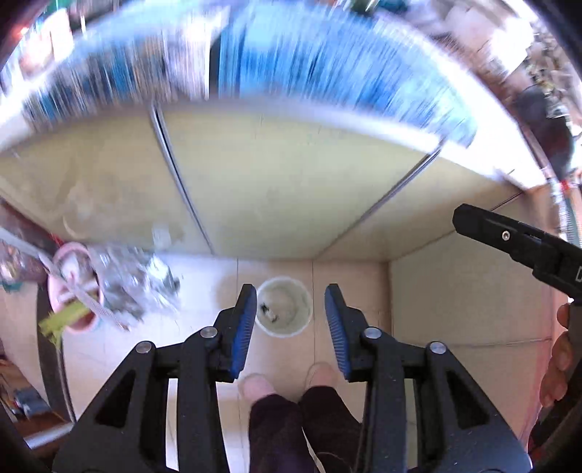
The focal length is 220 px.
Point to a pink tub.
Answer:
(72, 287)

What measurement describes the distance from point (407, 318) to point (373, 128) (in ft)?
2.375

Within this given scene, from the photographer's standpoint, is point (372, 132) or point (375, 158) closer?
point (372, 132)

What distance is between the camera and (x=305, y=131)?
23.5 centimetres

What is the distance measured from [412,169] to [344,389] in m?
0.824

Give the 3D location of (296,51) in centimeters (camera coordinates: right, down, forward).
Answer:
(0.4, -13.8, 12.7)

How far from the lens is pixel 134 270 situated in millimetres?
557

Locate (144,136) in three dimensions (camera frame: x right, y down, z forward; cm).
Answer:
(-18.5, -12.4, 21.7)

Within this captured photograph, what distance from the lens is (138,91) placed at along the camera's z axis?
5.54 inches

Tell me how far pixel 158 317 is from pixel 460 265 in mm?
983

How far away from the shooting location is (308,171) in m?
0.317

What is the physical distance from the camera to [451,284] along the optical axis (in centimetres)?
51.6

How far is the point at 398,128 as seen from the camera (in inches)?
8.30

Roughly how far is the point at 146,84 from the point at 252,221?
37.4cm

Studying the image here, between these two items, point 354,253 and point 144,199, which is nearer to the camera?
point 144,199

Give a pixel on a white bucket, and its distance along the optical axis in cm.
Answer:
(284,309), 70.6 cm

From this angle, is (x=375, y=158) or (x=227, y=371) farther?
(x=375, y=158)

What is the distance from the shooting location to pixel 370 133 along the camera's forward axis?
22.8 cm

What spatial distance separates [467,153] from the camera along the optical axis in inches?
8.94
